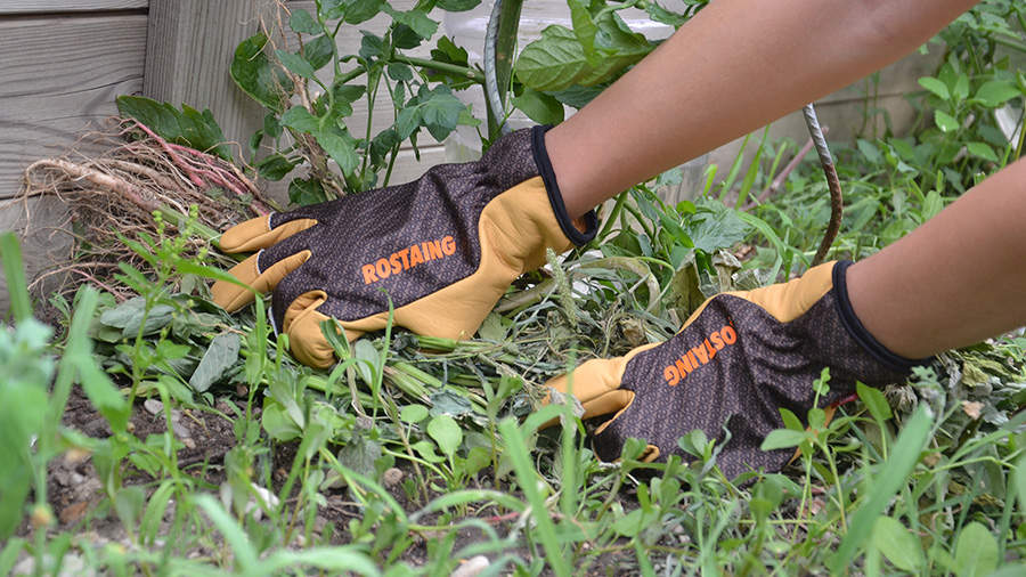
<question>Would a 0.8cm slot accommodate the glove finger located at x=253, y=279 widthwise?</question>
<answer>no</answer>
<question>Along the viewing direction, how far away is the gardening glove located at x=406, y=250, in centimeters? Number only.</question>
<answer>64.0</answer>
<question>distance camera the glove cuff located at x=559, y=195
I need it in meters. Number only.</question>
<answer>0.633</answer>
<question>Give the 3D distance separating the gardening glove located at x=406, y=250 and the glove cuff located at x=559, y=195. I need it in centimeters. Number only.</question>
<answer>8.5</answer>
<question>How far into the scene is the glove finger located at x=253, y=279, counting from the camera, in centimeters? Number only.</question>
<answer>65.8</answer>
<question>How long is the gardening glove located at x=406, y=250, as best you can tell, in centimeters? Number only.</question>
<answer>20.4</answer>
